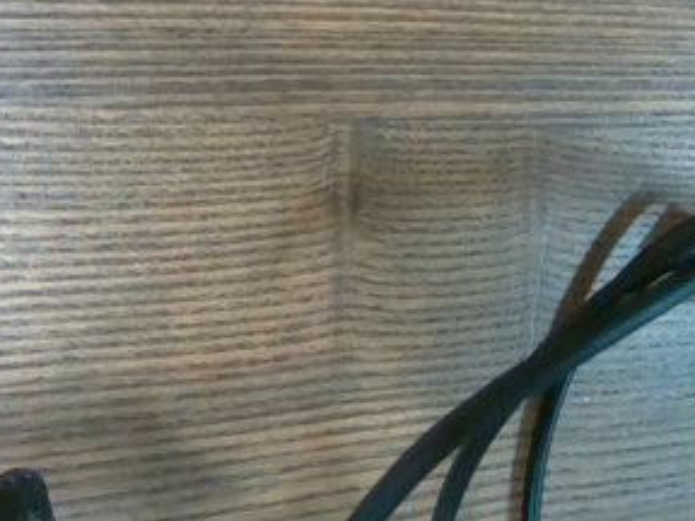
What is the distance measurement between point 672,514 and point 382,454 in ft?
0.216

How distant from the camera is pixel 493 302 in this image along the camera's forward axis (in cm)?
14.3

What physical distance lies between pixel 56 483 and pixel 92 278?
3.2 centimetres

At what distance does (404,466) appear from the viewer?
0.452 feet

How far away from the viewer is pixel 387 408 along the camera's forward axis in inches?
5.49

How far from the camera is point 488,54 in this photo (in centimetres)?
14.0

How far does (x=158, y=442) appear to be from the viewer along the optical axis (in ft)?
0.427

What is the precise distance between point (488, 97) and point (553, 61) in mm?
15

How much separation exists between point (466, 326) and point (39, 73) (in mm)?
81

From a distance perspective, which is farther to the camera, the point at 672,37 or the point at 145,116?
the point at 672,37

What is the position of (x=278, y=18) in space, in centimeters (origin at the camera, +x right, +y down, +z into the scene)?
(-1.1, -4.0, 13.0)

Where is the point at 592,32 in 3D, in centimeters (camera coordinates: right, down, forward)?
(4.7, -4.4, 14.5)

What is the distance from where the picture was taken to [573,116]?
0.475 ft

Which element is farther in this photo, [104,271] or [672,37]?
[672,37]

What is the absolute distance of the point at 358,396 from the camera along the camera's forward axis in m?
0.138

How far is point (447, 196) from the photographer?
13.9 centimetres

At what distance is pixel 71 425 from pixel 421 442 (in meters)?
0.057

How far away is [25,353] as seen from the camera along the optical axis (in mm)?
124

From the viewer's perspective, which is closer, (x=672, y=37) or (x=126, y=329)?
(x=126, y=329)

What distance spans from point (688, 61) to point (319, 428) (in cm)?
10.2

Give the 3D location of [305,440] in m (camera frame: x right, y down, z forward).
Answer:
(-0.007, 0.031, 0.136)
